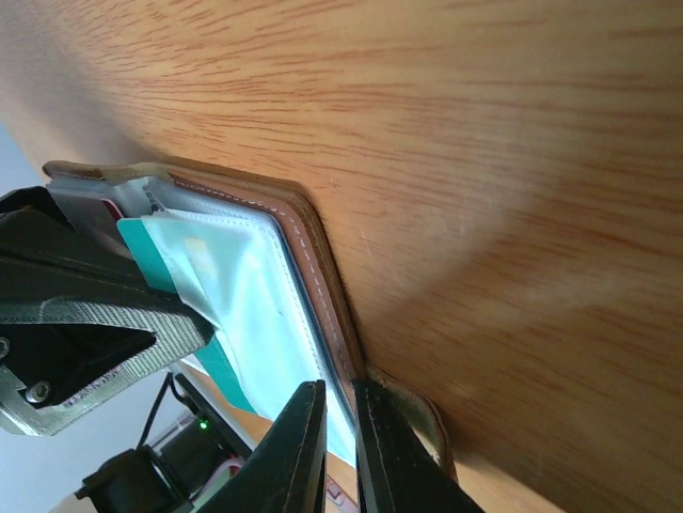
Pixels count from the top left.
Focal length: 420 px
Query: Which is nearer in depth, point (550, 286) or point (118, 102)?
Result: Point (550, 286)
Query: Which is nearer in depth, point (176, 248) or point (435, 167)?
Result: Point (435, 167)
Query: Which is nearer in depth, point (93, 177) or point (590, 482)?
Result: Point (590, 482)
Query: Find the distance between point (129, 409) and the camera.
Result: 746 mm
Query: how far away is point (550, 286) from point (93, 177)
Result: 141 mm
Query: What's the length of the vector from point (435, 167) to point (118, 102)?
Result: 106 mm
